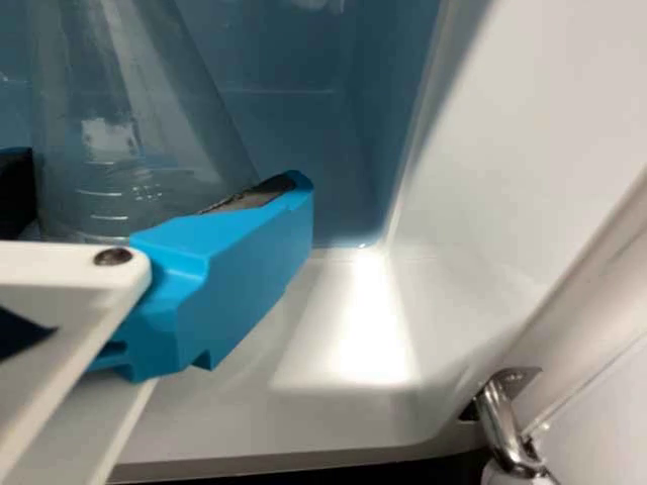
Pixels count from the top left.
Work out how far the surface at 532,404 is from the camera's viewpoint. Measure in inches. 4.3 in
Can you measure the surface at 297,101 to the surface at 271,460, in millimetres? 189 mm
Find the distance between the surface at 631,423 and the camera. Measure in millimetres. 85 mm
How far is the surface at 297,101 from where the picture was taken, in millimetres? 255 mm
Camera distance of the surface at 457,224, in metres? 0.121 m
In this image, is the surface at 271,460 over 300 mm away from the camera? No
